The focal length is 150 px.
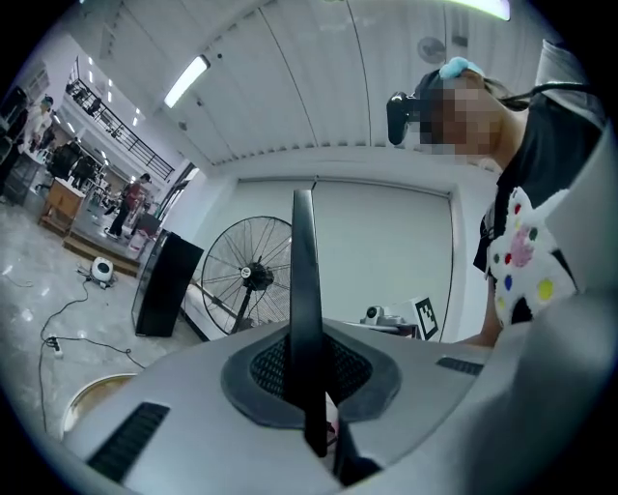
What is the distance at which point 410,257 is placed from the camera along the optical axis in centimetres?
124.4

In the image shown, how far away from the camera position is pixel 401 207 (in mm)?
1464

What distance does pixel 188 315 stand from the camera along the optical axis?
63.27 inches

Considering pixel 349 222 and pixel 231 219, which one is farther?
pixel 231 219

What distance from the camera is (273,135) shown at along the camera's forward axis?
185.6 cm

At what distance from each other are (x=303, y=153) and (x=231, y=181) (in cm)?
160.6

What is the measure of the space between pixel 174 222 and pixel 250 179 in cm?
225.7

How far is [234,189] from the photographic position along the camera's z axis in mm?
2666

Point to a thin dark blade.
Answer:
[304,319]

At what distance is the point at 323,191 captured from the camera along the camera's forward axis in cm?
188.6

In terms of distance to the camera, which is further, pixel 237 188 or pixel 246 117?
pixel 237 188

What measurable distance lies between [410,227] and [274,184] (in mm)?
2053

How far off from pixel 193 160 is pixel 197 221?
1.702 m

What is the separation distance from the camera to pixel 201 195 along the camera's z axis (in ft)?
8.933

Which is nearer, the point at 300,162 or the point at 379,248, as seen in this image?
the point at 379,248

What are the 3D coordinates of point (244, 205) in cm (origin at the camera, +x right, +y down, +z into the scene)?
(-104.8, -70.8, 230.8)

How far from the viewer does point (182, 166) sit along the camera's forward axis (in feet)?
17.945

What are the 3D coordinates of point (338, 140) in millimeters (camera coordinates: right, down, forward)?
(413, -1394, 1635)
